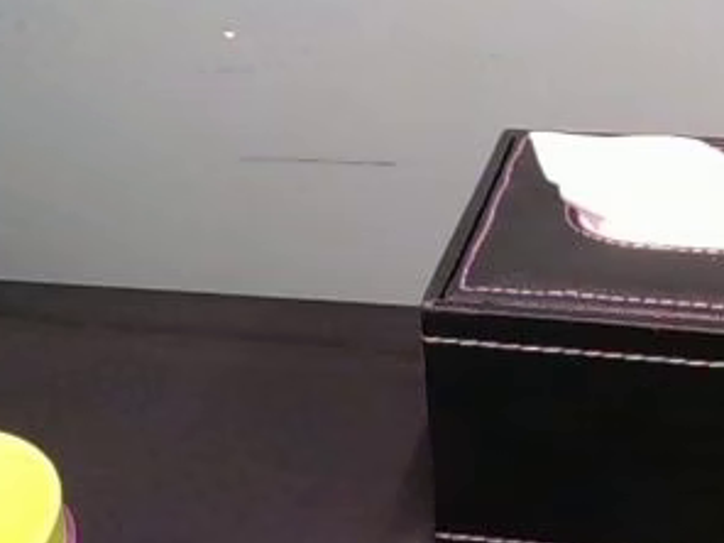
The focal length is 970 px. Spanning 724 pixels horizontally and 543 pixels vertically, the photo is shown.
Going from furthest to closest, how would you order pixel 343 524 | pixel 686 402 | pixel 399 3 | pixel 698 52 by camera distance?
1. pixel 399 3
2. pixel 698 52
3. pixel 343 524
4. pixel 686 402

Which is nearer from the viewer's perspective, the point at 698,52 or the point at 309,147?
the point at 698,52

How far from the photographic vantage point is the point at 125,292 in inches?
18.38

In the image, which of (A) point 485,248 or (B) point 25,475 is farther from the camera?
(A) point 485,248

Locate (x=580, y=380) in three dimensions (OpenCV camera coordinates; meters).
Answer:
(0.058, 0.029, 0.249)

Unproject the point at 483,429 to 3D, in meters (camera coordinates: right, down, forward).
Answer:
(0.034, 0.044, 0.268)

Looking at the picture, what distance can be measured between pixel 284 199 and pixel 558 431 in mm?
491

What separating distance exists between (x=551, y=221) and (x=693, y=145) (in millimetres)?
49

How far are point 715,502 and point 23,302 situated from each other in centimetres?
33.5

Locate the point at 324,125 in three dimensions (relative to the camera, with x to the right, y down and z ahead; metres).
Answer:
(-0.024, -0.100, 0.690)

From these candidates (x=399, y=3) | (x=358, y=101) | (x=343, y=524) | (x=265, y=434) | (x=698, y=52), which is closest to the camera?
(x=343, y=524)

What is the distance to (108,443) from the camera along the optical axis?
0.371 metres

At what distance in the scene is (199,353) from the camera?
419 millimetres

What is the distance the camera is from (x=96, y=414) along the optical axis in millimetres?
387

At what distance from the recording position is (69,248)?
81.2cm

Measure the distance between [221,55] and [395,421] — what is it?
396mm

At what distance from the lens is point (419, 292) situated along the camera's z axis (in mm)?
735

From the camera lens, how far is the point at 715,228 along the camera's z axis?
27.0 centimetres

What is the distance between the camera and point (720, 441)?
0.245 m

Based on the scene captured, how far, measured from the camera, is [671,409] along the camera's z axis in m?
0.245

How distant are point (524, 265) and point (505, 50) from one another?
0.386 meters

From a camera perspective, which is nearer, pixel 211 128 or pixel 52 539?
pixel 52 539
